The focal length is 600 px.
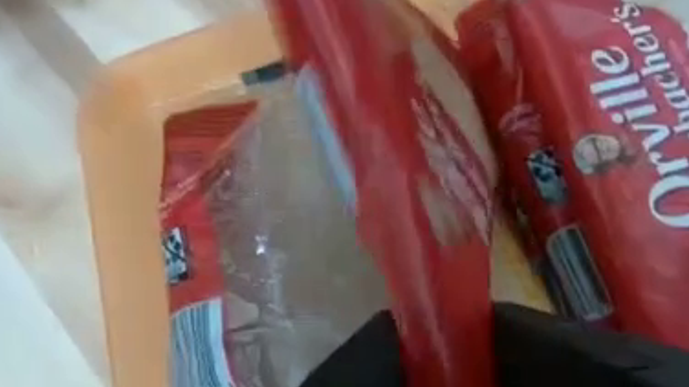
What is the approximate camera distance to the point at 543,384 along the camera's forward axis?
6.6cm

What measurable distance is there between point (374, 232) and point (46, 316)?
225 millimetres

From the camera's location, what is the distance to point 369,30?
12.2 cm

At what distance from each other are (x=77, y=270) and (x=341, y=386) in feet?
0.77

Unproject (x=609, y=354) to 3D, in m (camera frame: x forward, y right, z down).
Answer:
(0.064, 0.030, 0.018)

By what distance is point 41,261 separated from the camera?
280 mm

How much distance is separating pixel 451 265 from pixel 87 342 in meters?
0.21

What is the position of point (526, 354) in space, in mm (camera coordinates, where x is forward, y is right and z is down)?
(75, 24, 21)

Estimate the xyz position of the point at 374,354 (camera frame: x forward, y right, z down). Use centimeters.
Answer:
(8.1, 0.4, 2.2)

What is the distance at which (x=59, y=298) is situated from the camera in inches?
10.69

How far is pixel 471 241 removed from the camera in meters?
0.11

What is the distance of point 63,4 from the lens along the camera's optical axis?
1.069ft

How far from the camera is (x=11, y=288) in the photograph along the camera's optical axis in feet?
0.92

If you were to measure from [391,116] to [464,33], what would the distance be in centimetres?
11.3

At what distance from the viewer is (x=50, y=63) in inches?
12.40

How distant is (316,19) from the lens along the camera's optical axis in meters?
0.12
